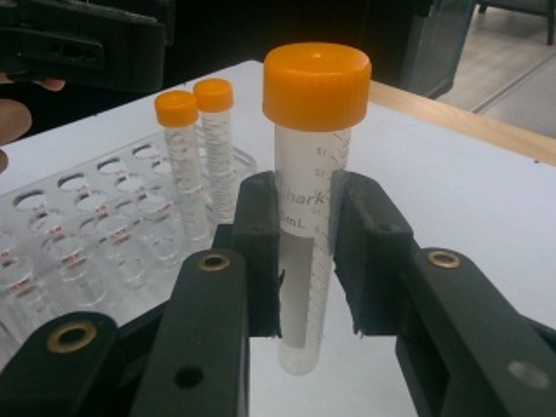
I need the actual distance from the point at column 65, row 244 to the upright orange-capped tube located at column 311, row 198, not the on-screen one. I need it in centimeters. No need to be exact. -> 16 cm
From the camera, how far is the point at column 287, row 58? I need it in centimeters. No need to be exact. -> 7 cm
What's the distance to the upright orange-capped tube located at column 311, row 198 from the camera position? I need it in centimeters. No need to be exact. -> 8 cm
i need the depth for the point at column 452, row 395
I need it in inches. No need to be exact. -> 2 in
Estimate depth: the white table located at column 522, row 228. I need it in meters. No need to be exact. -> 0.29 m
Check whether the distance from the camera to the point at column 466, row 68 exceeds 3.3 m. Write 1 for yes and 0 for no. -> 0
